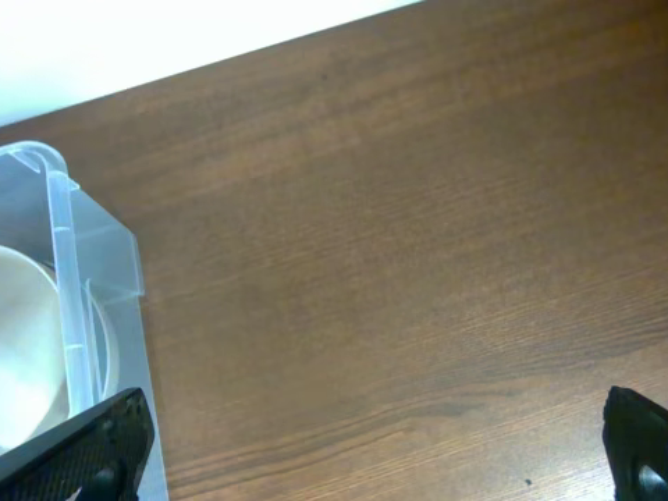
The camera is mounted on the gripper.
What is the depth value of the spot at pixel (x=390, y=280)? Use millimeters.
419mm
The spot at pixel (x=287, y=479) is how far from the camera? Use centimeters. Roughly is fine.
38cm
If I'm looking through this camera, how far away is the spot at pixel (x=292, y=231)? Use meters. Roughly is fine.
0.44m
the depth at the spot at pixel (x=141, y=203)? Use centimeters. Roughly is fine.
47cm
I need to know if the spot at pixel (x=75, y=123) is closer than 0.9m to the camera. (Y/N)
Y
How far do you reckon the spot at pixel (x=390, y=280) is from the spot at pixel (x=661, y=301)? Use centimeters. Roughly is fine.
25cm
